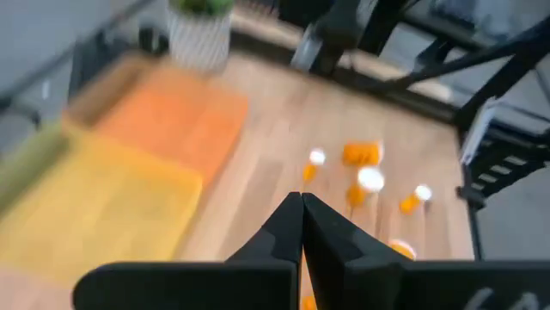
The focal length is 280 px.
With the camera held level facing south, which way from centre lies the bottle at [417, 199], east or west?
(A) west
(B) east
Answer: A
If this image were projected onto a see-through screen, is the yellow tray at [98, 201] on the right or left for viewers behind the screen?
(A) right
(B) left
Answer: A
